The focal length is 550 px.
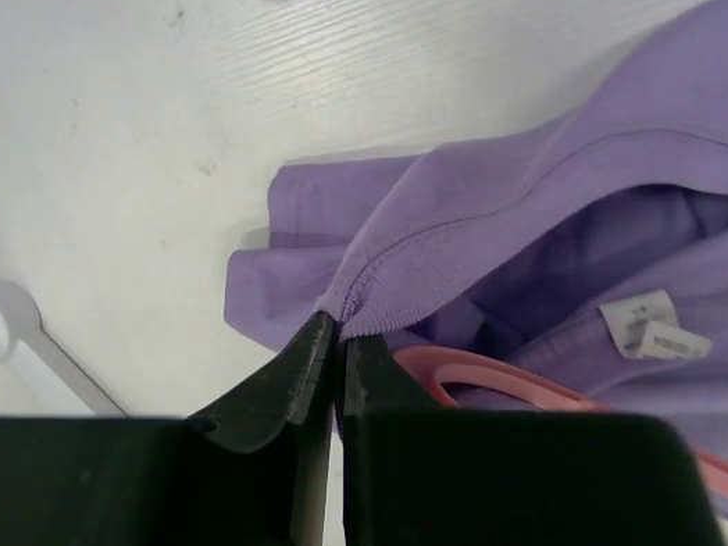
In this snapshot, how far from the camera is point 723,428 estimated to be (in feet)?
0.667

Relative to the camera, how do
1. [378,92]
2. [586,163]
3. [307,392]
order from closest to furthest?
[307,392] < [586,163] < [378,92]

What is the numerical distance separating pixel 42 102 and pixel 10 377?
0.219 m

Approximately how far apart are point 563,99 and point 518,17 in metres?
0.046

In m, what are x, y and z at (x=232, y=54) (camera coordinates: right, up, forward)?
(-0.075, 0.125, 0.306)

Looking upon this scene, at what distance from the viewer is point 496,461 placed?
0.107ft

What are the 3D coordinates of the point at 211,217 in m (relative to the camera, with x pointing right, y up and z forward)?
(-0.095, 0.035, 0.339)

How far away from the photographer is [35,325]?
15.58 inches

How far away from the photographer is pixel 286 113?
0.307 metres

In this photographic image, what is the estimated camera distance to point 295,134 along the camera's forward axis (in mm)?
309

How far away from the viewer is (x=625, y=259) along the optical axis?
0.681 feet

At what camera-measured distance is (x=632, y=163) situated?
194mm

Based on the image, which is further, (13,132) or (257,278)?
(13,132)

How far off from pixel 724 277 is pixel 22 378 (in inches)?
17.15

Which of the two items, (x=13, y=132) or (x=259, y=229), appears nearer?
(x=259, y=229)

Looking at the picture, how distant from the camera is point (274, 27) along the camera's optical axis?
0.969 ft

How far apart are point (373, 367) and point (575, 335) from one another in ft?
0.387

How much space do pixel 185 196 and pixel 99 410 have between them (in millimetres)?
175

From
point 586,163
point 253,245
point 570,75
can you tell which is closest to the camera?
point 586,163

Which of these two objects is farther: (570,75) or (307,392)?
(570,75)

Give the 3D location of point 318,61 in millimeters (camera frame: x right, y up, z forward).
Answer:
(-25, 116, 294)

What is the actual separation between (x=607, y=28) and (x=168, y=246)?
28.1cm

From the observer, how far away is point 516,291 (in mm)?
217
